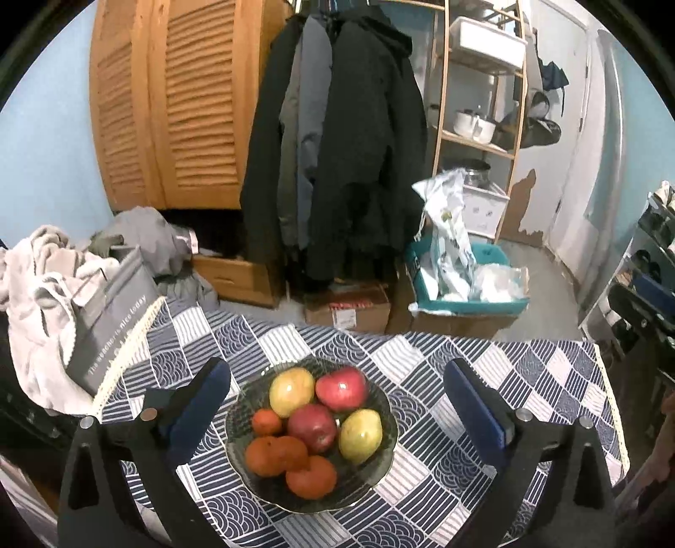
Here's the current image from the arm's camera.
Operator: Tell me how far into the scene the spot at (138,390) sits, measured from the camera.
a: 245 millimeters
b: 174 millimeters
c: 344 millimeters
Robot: c
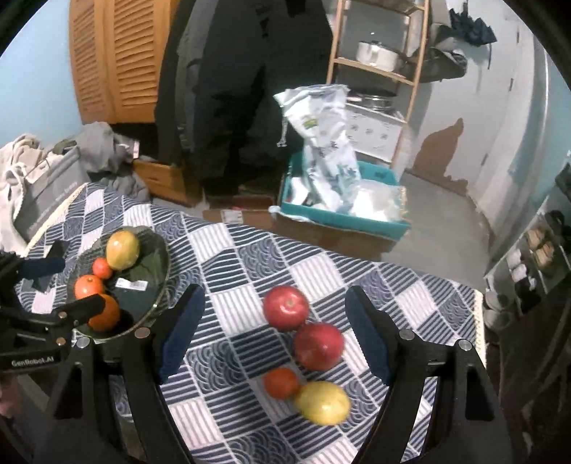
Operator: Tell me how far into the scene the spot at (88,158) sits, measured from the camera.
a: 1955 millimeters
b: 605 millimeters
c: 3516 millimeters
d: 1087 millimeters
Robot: b
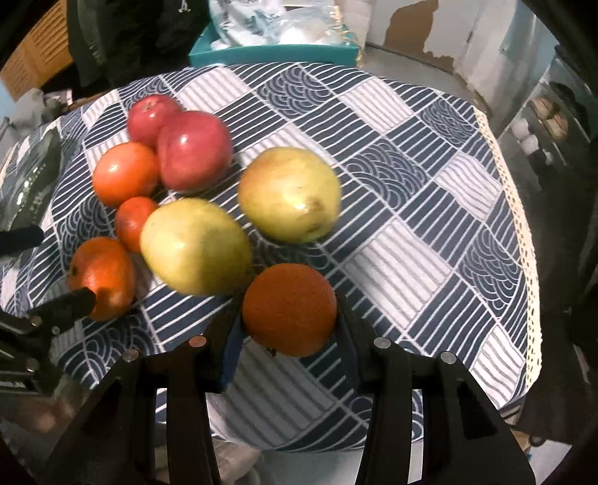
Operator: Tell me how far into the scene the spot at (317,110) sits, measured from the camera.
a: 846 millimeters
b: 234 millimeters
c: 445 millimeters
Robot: b
